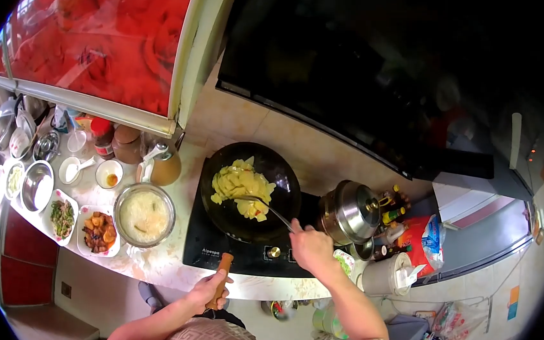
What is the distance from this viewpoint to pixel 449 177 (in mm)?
496

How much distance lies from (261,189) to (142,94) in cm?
54.4

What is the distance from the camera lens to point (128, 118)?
0.615ft

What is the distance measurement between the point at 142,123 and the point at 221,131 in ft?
1.68

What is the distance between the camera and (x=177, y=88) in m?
0.15

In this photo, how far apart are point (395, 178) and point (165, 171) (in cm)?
102.7

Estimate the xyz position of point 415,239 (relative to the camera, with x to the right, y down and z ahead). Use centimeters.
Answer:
(65.1, 31.0, 67.6)

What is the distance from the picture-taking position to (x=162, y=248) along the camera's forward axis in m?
0.52

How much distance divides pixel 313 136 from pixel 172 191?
54.7 cm

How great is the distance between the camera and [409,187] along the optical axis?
907 millimetres

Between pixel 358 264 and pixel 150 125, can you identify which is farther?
pixel 358 264

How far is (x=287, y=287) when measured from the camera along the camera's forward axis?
0.64 metres

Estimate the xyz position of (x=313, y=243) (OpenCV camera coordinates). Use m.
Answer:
(0.084, 0.148, 0.374)

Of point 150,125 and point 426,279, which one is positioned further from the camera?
point 426,279

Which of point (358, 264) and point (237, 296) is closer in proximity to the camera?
point (237, 296)

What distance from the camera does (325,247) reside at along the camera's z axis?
37.0 cm

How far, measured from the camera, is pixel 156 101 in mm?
165

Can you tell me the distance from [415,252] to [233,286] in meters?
0.79

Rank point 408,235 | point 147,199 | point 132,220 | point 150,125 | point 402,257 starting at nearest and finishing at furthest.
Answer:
point 150,125 → point 132,220 → point 147,199 → point 402,257 → point 408,235

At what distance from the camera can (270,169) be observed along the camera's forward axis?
2.106ft

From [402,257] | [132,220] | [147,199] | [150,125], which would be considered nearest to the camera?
[150,125]

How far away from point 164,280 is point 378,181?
3.318ft

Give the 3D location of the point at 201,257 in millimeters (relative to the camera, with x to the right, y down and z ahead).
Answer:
(-222, 279, 552)
